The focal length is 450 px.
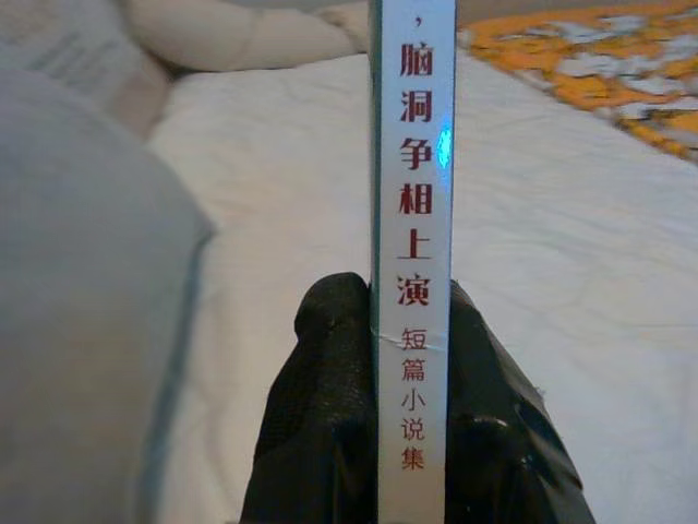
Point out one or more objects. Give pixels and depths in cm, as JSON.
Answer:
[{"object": "book", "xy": [411, 263], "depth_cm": 6.3}]

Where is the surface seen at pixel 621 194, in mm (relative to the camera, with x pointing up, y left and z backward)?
(86, -331, -546)

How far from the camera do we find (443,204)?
0.063m

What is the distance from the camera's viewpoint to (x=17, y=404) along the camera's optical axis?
8.06 inches

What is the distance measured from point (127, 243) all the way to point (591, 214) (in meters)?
0.483

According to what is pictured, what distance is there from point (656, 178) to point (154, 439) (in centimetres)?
63.4

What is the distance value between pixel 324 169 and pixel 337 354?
0.587 metres

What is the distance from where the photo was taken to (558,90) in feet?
2.696

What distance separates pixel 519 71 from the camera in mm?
916

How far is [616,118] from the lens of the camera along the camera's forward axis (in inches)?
27.86

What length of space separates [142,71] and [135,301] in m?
0.778

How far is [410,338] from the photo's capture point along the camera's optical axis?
0.062 metres

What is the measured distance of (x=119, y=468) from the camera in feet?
0.781

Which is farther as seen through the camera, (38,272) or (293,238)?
(293,238)

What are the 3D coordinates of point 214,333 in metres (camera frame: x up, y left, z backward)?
(-0.060, 0.121, -0.389)

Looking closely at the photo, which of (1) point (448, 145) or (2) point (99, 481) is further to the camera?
(2) point (99, 481)

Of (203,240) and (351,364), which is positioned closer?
(351,364)

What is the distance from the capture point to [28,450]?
0.656 feet
